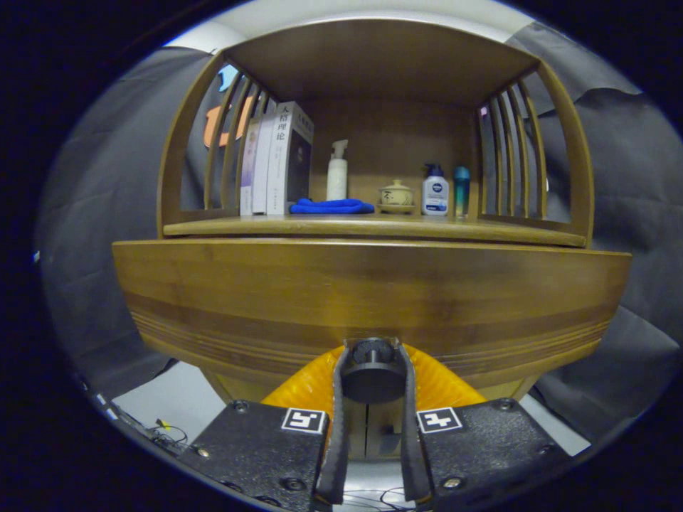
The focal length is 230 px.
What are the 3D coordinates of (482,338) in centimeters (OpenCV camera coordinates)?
(10.2, 7.2, 13.7)

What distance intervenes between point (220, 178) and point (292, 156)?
0.15 meters

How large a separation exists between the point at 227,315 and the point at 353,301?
10.5cm

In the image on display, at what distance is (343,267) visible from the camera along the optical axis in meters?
0.14

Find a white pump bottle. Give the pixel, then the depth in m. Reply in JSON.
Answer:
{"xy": [337, 173], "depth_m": 0.487}

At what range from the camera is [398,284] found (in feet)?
0.45

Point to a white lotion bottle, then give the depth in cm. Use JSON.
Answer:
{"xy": [435, 190], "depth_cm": 47.1}

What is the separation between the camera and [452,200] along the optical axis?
0.50 meters

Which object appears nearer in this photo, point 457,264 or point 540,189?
point 457,264

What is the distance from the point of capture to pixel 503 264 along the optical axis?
12.2cm

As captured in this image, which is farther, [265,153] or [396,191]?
[396,191]

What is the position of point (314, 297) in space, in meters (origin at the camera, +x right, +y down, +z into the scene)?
(-0.018, 0.031, 0.146)

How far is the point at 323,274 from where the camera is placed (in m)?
0.14

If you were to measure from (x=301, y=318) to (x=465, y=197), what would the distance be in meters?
0.51

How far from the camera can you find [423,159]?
1.602 feet

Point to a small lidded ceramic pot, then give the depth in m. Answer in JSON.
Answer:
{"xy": [396, 194], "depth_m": 0.446}

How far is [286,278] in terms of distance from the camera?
0.15 metres

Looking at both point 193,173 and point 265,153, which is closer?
point 265,153

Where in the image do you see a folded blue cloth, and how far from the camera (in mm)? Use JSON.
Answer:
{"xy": [331, 206], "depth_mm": 411}

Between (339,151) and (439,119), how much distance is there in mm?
282

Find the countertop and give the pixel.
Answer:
[371,227]

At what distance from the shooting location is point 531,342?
0.427 ft
